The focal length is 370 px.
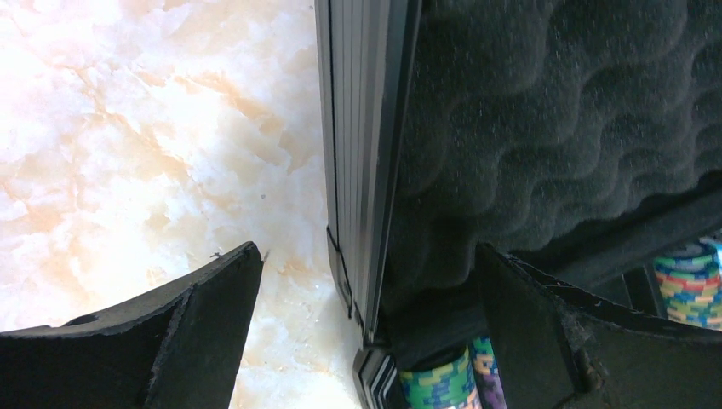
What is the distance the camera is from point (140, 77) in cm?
19.4

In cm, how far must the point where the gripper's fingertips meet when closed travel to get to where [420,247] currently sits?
3.4

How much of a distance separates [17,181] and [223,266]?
5.61 inches

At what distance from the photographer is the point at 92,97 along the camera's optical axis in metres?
0.19

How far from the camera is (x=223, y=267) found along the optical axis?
4.41 inches

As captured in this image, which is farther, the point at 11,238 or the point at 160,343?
the point at 11,238

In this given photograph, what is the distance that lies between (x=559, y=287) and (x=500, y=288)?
2.6 cm

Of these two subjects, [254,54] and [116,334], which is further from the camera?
[254,54]

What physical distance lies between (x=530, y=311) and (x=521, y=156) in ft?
0.28

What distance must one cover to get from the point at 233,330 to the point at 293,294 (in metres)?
0.09

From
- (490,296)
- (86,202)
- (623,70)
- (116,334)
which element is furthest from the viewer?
(86,202)

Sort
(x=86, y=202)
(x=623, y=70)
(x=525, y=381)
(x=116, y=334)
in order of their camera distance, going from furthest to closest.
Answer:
(x=86, y=202)
(x=623, y=70)
(x=525, y=381)
(x=116, y=334)

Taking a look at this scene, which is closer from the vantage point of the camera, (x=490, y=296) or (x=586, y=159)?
(x=490, y=296)

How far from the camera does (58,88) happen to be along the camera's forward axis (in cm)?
18.4

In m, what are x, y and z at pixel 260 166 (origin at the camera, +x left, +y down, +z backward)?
(0.060, -0.021, -0.207)

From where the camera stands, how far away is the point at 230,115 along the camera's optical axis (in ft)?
0.67

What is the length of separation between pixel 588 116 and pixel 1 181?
277 mm

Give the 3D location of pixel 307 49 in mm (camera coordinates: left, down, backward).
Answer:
(36, -93, -220)

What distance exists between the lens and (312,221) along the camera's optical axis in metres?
0.21

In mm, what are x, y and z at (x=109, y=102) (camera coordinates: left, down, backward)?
(134, -53, -189)

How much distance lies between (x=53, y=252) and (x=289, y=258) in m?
0.11

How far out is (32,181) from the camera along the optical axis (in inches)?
7.00

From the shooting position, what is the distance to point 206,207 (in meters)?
0.20

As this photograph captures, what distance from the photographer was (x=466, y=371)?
179 millimetres

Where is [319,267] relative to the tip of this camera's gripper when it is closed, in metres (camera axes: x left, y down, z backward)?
(0.027, 0.017, -0.062)

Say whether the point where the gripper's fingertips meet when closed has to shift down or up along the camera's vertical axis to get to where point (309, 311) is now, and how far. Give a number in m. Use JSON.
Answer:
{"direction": "down", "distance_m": 0.041}

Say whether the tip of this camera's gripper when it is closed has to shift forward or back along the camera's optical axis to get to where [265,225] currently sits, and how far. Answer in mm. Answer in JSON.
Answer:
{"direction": "forward", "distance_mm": 56}
